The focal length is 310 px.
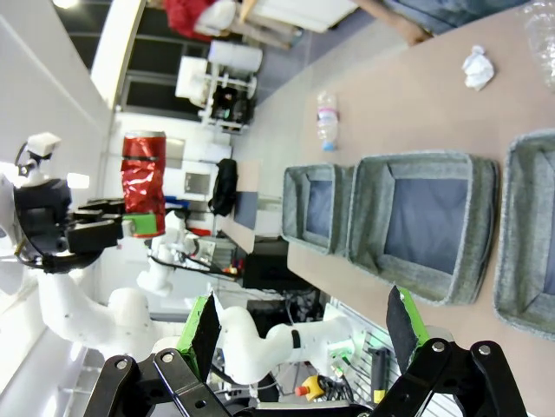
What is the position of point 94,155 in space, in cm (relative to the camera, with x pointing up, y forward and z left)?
(90.3, 422.5, 274.0)

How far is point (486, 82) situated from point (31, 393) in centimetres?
341.5

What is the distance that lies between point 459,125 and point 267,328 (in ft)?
9.162

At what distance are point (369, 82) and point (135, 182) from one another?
2.025 ft

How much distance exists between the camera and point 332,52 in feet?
8.884

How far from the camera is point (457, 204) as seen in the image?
1.511 ft

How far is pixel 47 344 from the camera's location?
8.113 feet

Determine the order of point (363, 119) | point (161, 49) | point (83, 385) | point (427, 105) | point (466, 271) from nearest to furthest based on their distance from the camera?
point (466, 271), point (427, 105), point (363, 119), point (83, 385), point (161, 49)

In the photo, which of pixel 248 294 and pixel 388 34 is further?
pixel 248 294

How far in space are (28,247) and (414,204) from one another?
0.616 m

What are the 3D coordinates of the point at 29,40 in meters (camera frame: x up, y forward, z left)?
(1.432, 1.734, 2.024)

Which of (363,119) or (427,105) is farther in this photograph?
(363,119)

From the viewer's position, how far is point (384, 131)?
0.667 meters

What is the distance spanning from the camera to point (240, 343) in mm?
763

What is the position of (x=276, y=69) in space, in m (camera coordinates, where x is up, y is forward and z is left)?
(2.027, 4.155, -0.013)

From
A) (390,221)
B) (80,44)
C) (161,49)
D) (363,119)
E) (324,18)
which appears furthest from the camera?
(161,49)

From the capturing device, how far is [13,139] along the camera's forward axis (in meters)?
1.848

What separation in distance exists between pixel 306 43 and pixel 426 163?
3.346 m

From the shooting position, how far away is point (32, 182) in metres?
0.291

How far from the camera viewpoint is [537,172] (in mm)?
312

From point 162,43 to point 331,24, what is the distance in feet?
11.037

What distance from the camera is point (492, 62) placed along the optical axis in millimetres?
387

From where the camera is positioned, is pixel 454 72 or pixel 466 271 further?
pixel 454 72
